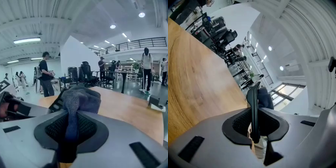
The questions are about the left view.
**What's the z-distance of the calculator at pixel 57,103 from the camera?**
~136 millimeters

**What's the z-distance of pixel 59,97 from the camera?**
~152 millimeters

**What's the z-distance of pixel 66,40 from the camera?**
~2282 millimeters

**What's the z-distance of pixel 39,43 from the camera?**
~2214 millimeters

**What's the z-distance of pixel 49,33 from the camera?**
~1702 millimeters

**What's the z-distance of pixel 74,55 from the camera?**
~3433 millimeters

